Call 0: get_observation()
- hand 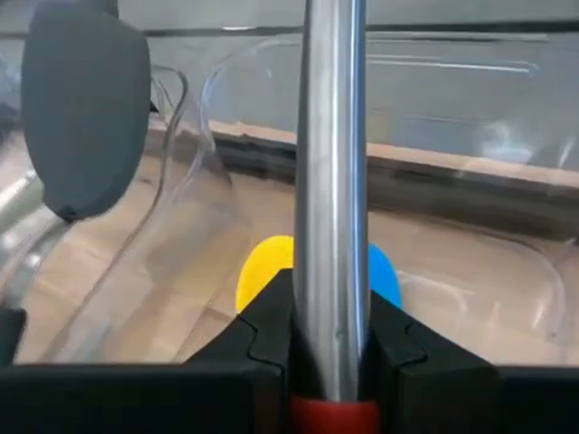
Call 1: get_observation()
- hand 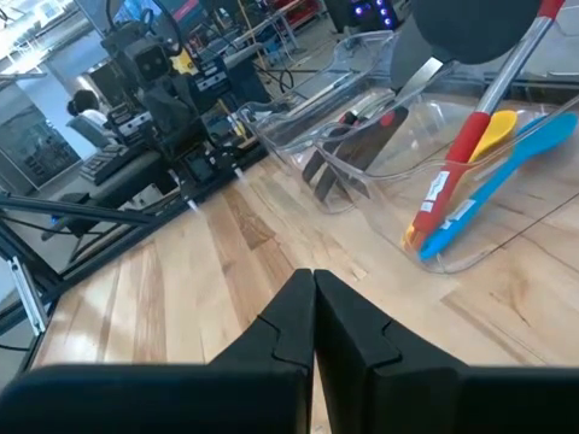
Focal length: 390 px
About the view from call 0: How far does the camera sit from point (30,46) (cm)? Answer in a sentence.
Point (30,46) sits about 22.3 centimeters away.
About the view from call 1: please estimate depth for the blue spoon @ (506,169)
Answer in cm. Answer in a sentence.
Its depth is about 35.7 centimeters.
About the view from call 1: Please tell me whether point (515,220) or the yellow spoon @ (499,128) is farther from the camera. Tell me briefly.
The yellow spoon @ (499,128).
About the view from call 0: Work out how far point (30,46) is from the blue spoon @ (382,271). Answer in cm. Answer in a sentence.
They're about 23.6 centimeters apart.
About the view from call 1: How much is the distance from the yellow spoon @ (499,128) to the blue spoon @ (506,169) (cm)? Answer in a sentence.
The distance is about 7.7 centimeters.
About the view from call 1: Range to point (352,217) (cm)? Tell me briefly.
Around 44.7 centimeters.
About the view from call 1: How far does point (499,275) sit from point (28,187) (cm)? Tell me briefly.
Estimated: 547.4 centimeters.
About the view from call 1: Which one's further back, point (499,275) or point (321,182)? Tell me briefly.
Point (321,182), I'd say.
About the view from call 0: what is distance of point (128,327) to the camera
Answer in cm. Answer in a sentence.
The camera is 24.0 centimeters from point (128,327).
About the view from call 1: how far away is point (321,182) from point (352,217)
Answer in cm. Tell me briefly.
7.7 centimeters or so.
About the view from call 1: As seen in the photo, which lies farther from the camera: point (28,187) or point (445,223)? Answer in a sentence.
Point (28,187) sits farther back.
